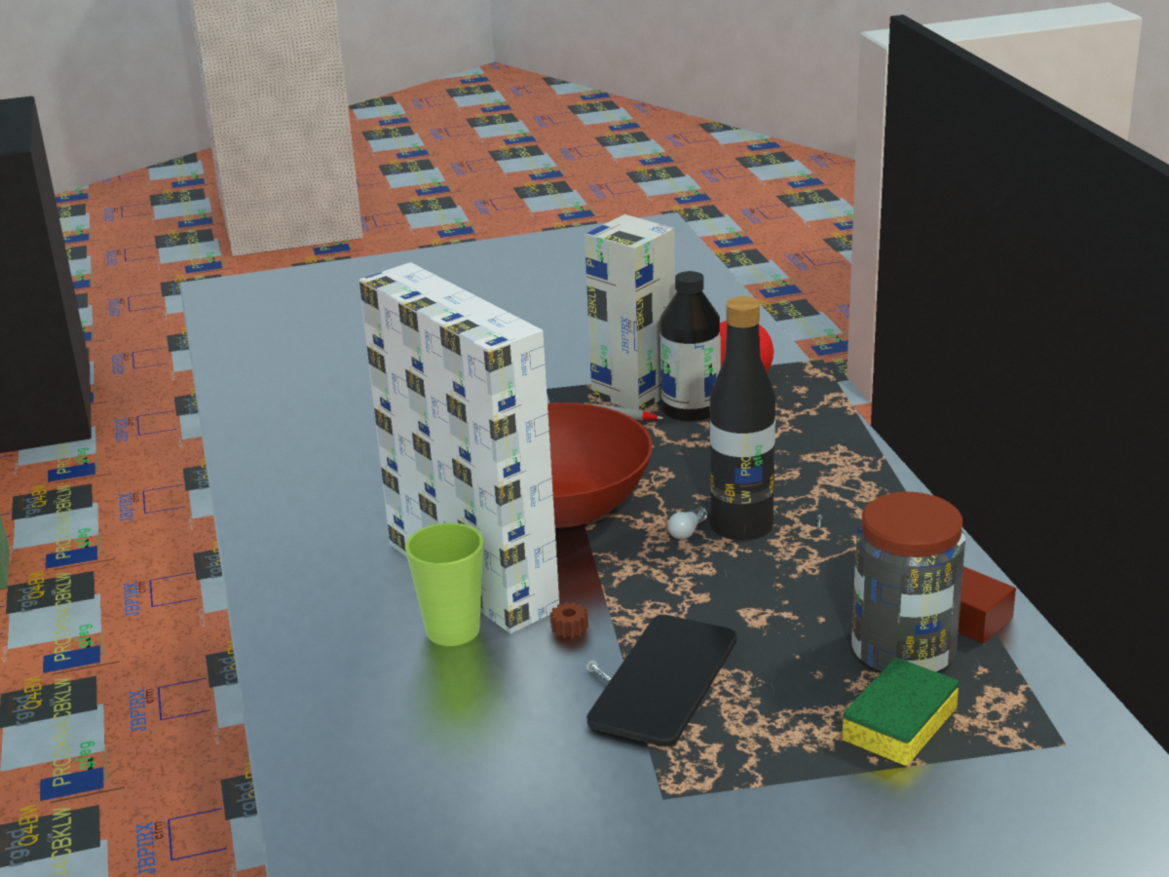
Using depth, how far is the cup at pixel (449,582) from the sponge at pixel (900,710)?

0.38 m

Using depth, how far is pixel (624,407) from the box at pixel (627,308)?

0.12 m

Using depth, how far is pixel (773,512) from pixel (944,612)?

0.27 m

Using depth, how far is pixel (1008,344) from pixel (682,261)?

0.43 m

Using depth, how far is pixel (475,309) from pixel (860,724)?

0.46 m

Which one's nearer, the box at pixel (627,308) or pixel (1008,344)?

The box at pixel (627,308)

